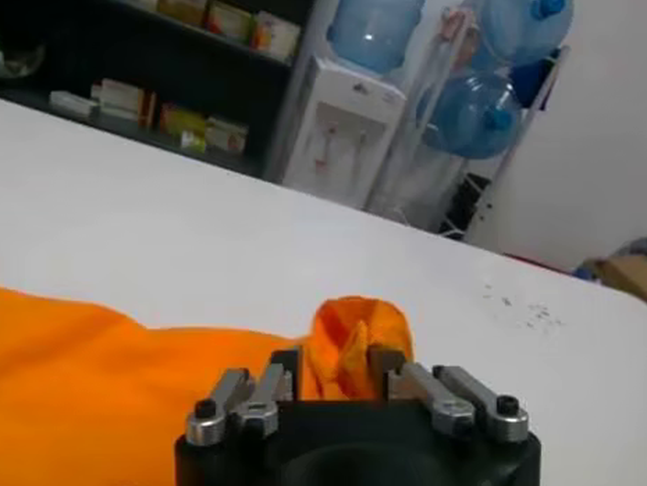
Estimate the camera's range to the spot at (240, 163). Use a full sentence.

The spot at (240, 163) appears at a camera distance of 5.3 ft.

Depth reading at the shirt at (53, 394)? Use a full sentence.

The distance between the lens and the shirt at (53, 394) is 0.8 ft.

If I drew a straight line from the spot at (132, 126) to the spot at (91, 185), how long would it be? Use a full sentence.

The estimated distance from the spot at (91, 185) to the spot at (132, 126) is 4.1 ft.

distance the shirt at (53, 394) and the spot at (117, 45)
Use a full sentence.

In the real scene, the shirt at (53, 394) and the spot at (117, 45) are separated by 5.5 ft, point to point.

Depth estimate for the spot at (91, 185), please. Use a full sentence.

The spot at (91, 185) lies at roughly 1.5 ft from the camera.

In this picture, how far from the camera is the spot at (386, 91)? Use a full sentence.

The spot at (386, 91) is at a depth of 4.6 ft.

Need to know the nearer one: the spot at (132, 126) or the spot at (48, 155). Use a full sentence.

Between the spot at (48, 155) and the spot at (132, 126), the nearer to the camera turns out to be the spot at (48, 155).

